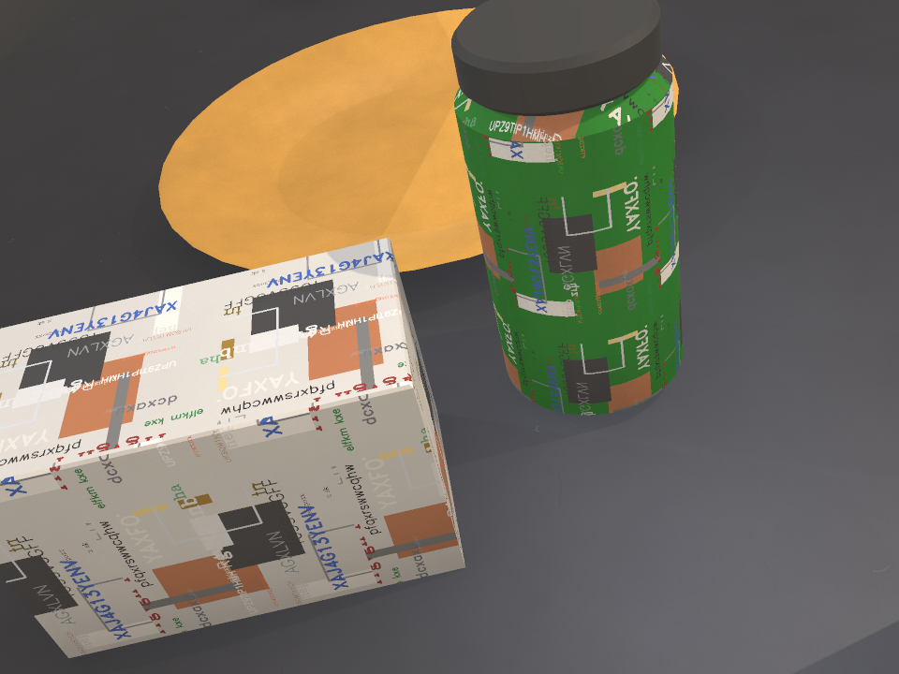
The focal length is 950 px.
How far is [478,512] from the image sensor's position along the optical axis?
296 millimetres

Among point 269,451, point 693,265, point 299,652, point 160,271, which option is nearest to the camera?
point 269,451

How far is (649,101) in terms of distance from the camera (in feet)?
0.819

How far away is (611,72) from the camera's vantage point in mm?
238

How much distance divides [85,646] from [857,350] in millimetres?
261

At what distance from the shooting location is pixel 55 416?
0.819 ft

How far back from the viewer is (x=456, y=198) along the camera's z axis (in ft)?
1.406

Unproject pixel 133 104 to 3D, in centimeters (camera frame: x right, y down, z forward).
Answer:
(-19.5, -14.3, 58.7)

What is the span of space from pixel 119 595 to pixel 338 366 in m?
0.095

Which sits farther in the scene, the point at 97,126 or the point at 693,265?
the point at 97,126

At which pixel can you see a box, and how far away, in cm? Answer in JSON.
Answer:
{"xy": [220, 452], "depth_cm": 23.8}

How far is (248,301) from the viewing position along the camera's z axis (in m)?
0.273

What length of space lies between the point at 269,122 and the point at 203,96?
0.091 metres

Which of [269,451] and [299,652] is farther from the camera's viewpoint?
[299,652]

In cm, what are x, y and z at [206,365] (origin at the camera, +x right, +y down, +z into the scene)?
(-6.5, 0.8, 25.4)

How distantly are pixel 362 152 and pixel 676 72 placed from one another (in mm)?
166

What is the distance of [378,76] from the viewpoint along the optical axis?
532 mm

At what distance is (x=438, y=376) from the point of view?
0.347 m
